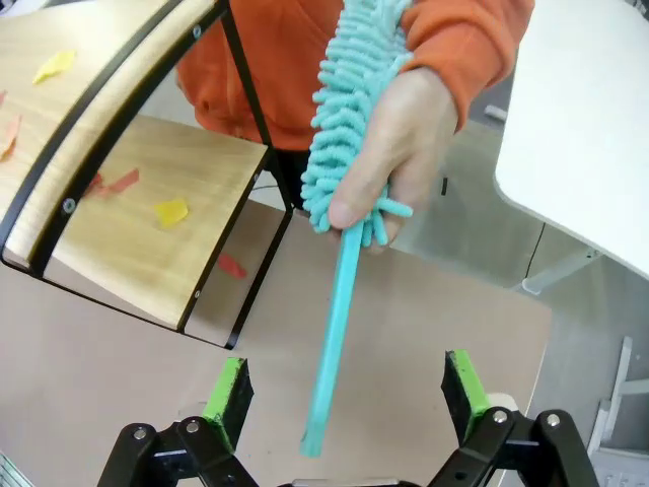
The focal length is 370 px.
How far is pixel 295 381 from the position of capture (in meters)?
0.434

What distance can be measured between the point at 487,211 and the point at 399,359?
118.5 centimetres

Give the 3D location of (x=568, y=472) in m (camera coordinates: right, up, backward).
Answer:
(0.061, -0.055, -0.064)

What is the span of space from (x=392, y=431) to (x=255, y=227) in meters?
0.327

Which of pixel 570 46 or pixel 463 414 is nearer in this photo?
pixel 463 414

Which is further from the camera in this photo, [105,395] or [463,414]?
[105,395]

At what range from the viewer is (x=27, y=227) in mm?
136

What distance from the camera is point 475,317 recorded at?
1.463ft

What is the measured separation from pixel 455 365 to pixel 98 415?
0.519 metres

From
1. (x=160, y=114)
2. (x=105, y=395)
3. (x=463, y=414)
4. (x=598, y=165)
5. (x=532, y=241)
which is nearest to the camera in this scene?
(x=463, y=414)

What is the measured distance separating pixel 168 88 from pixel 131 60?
6.538 feet

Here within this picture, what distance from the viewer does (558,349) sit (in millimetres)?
1217

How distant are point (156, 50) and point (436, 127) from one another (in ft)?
0.561

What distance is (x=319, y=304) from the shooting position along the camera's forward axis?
1.521ft

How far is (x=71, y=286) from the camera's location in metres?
0.491

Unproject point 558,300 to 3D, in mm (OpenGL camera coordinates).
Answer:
(968, -198, -1279)

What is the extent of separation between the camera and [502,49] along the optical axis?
211 mm

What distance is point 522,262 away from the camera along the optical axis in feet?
4.393

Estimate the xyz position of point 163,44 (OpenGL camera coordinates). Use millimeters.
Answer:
(-92, 120, -172)

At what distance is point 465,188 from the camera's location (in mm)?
1454

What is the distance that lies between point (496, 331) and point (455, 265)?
3.132ft

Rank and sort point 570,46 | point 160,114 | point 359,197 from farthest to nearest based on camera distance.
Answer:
1. point 160,114
2. point 570,46
3. point 359,197

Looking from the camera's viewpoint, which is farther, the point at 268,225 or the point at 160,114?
the point at 160,114
